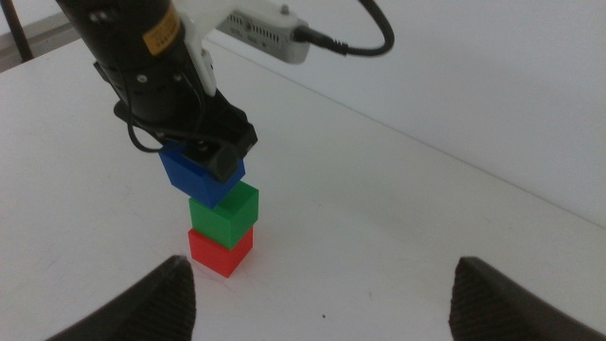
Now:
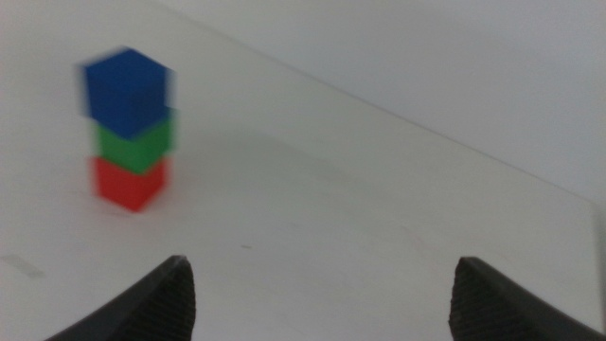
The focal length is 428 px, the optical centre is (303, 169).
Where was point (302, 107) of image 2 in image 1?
[379, 162]
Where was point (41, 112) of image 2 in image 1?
[149, 177]
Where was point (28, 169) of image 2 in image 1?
[140, 234]
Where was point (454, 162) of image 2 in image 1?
[537, 223]
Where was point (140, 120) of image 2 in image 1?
[233, 211]
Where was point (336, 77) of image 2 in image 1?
[414, 127]
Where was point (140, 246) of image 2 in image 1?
[231, 312]
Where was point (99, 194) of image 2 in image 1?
[197, 260]
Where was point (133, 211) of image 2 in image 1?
[226, 277]
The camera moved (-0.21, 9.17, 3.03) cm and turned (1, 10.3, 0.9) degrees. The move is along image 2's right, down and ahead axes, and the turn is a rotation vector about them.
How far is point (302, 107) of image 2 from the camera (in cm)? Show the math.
Match in image 1: (379, 162)
Lens distortion: small
With the camera's turn undone = (379, 162) rotated by (-1, -10.3, -0.9) degrees = (301, 169)
Parallax in y = 169 − 107 = 62 px
Pixels from centre = 169 − 169 = 0 px
Depth = (focal length × move down − pixels from centre × move ahead) / parallax = (428 × 9.17 − 0 × 3.03) / 62 = (3924.76 − 0) / 62 = 3924.76 / 62 = 63.3 cm
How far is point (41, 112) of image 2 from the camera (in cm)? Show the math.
Match in image 1: (149, 177)
Lens distortion: small
With the camera's turn undone = (149, 177) rotated by (-1, -10.3, -0.9) degrees = (55, 189)
Parallax in y = 189 − 112 = 77 px
Pixels from centre = 189 − 169 = 20 px
Depth = (focal length × move down − pixels from centre × move ahead) / parallax = (428 × 9.17 − 20 × 3.03) / 77 = (3924.76 − 60.6) / 77 = 3864.16 / 77 = 50.2 cm
